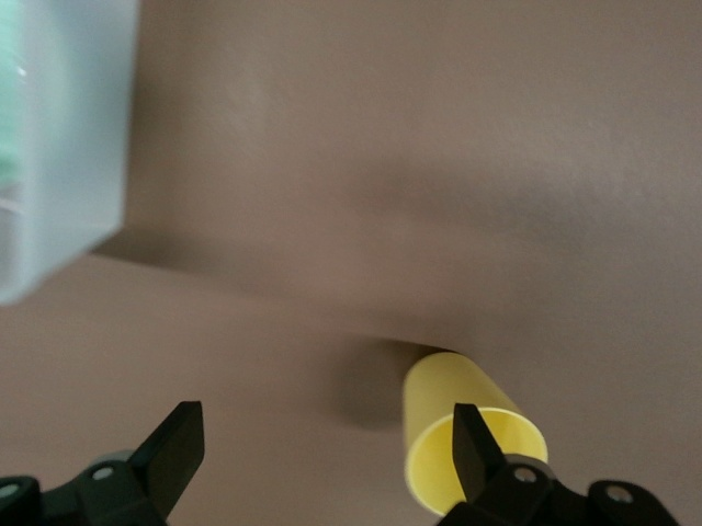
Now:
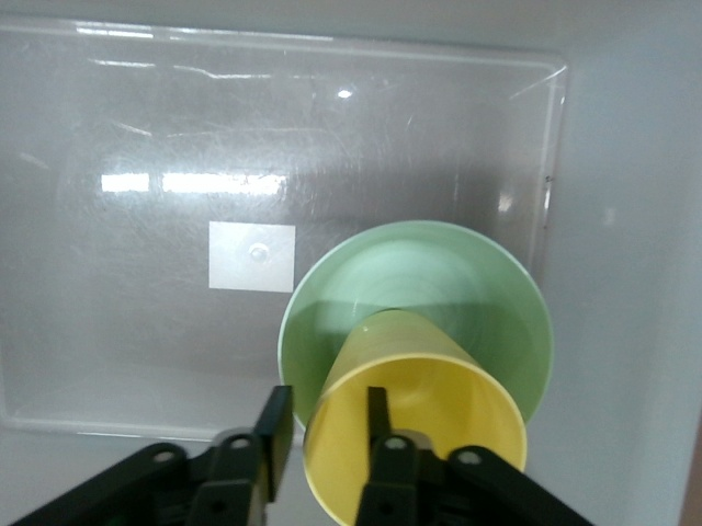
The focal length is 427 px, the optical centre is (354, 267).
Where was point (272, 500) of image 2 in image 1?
on the gripper
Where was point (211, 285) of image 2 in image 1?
out of view
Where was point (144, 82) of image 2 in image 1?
out of view
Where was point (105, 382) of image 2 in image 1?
out of view
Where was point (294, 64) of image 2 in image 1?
out of view
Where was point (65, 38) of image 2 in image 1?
out of view
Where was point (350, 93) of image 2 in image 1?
out of view
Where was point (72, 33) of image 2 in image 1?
out of view
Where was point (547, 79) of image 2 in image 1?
out of view
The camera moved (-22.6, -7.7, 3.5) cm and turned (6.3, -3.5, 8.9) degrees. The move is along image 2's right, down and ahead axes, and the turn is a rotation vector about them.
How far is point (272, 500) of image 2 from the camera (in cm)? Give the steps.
In image 1: it moves with the camera, so can't triangulate
Estimated depth ≈ 13.0 cm
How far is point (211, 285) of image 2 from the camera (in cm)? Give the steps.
In image 1: out of view, so can't triangulate
Estimated depth ≈ 22.7 cm
